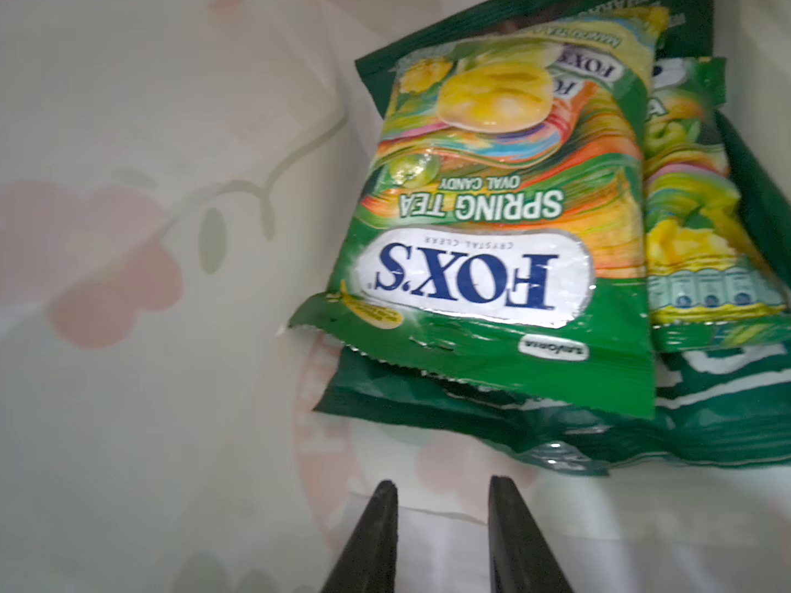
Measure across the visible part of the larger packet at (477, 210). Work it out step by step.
True size ~ 15.9 cm
Opposite edges: (471, 382), (484, 36)
Apparent size = sqrt((484 - 471)**2 + (382 - 36)**2) = 346 px
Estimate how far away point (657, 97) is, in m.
0.163
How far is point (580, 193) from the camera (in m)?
0.144
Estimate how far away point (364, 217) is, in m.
0.179
